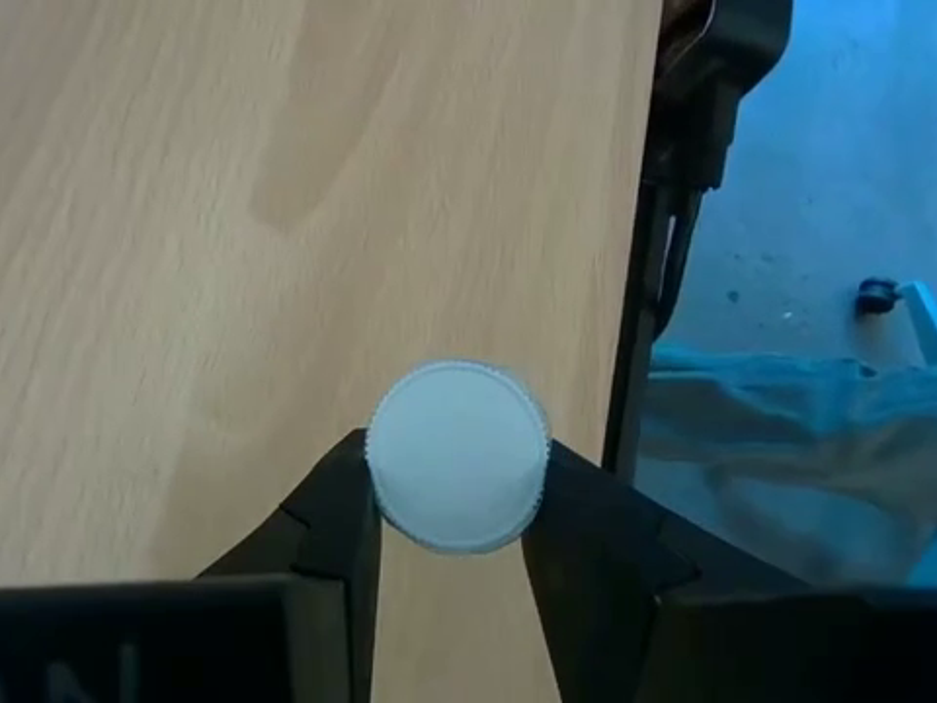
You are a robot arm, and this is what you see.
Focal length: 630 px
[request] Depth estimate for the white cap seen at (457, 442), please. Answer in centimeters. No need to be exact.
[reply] 9 cm.
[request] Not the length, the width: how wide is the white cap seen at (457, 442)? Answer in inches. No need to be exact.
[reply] Best guess: 1 in.
